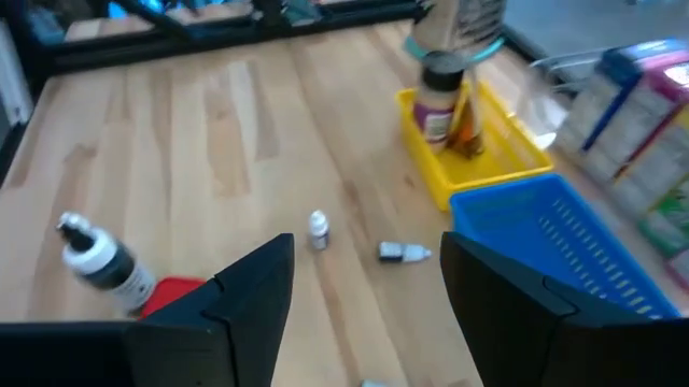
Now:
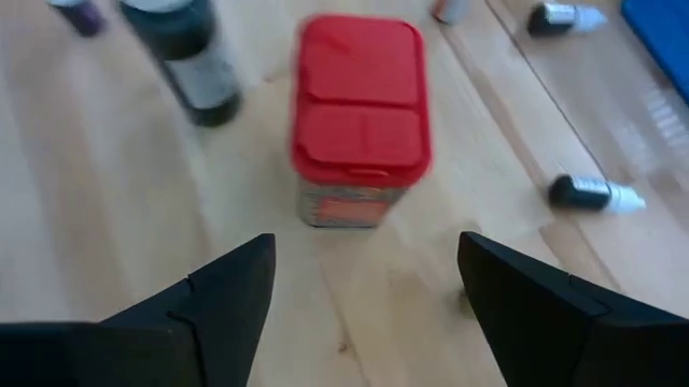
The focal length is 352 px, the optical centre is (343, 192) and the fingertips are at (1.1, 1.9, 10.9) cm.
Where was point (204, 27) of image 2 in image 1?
[125, 267]
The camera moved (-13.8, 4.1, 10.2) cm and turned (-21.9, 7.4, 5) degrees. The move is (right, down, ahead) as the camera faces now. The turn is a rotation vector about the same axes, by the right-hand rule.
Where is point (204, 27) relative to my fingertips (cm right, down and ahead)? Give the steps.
Same point in image 1: (125, 267)
Lens distortion: small
Without the rotation = (125, 267) rotated by (21.9, -7.4, -5) degrees = (63, 154)
Parallax in x = 63 - 204 = -141 px
Pixels from centre = 63 - 343 = -280 px
Depth = (focal length * move right - pixels from centre * move ahead) / parallax = (352 * (-13.8) - (-280) * 10.2) / (-141) = (-4857.6 - (-2856)) / (-141) = -2001.6 / (-141) = 14.2 cm
Right of the camera: about -5.7 cm
Down from the camera: about -6.8 cm
Offset = (right, down, depth) - fingertips = (-5.7, -6.8, 14.2) - (1.1, 1.9, 10.9) = (-6.8, -8.7, 3.3) cm
Would the fingertips close on that exact spot? no
